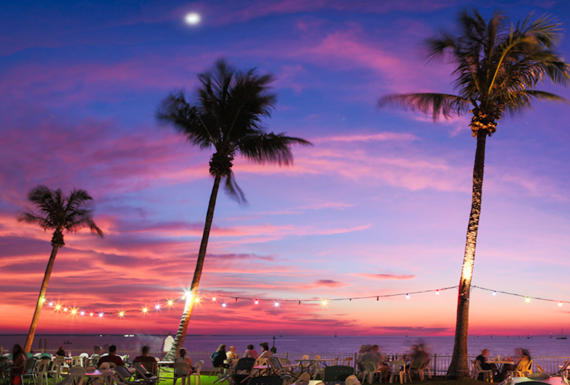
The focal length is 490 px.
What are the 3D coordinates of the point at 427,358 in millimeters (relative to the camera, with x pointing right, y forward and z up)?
(4879, 16906, -5700)

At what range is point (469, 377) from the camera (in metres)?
15.6

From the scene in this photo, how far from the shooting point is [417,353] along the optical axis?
55.0 ft

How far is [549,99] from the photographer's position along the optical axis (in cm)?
1809

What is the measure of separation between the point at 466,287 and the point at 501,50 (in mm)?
8330

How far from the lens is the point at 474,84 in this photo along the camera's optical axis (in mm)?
18172

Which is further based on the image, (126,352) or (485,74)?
(126,352)

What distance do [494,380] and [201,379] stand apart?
10715 mm

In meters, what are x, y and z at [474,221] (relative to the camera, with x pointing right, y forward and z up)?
(6.54, 17.00, -1.00)

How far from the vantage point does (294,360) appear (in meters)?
17.7

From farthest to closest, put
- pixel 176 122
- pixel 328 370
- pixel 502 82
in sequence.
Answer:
pixel 176 122
pixel 502 82
pixel 328 370

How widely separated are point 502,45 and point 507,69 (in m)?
0.87

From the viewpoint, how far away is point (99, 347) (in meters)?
18.6

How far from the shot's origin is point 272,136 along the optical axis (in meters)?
21.6

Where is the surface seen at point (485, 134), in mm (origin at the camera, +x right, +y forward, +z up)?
(7158, 17609, 2056)

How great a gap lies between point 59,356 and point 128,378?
5787mm

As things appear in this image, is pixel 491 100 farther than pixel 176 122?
No

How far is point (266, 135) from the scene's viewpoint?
21641mm

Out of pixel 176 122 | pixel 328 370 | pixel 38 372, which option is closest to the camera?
pixel 328 370

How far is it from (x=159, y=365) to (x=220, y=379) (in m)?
3.43

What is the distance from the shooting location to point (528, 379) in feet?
26.4

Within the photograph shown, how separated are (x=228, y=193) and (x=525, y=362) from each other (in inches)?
519

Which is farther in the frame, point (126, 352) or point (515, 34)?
point (126, 352)
